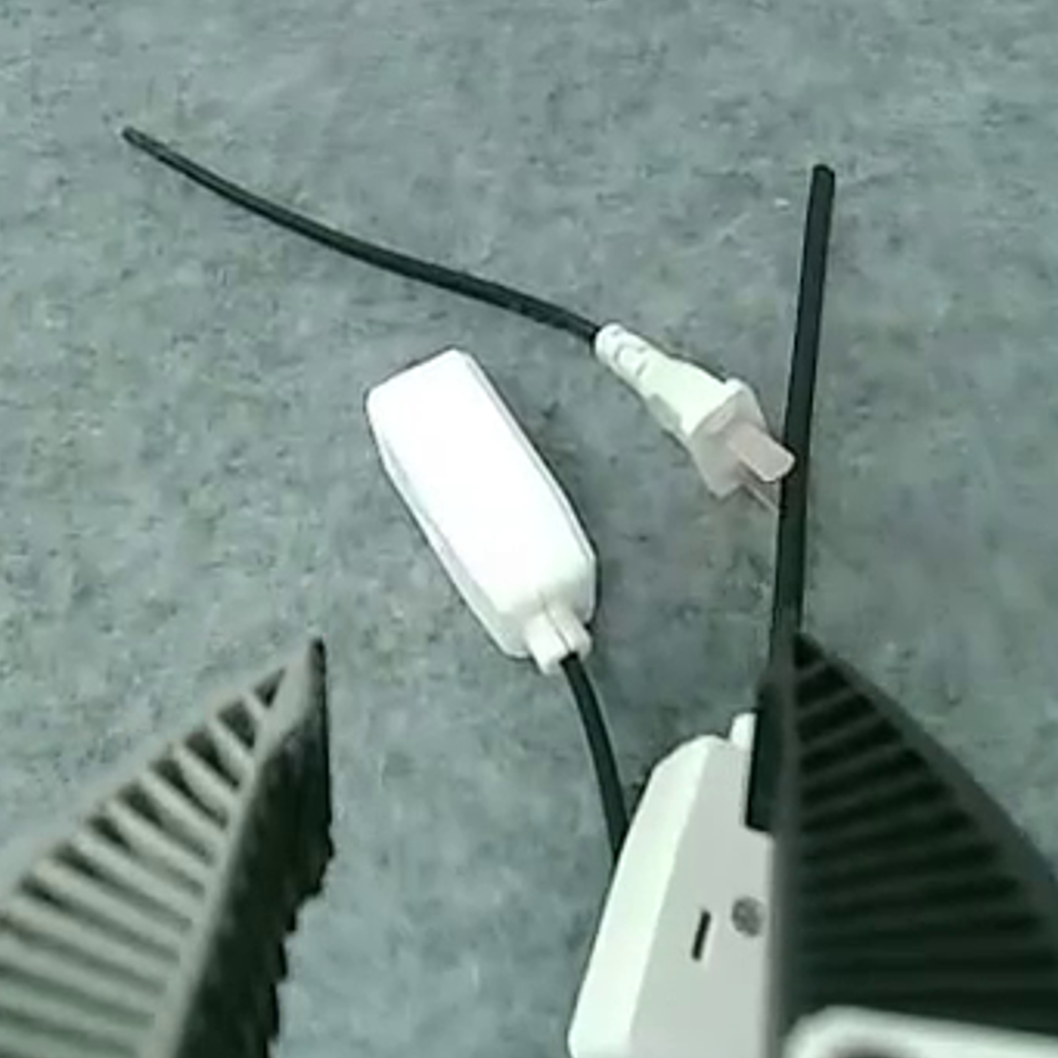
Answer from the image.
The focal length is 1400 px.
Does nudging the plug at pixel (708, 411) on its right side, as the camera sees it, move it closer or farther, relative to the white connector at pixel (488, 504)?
Closer.
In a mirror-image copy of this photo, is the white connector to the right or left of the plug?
Right.
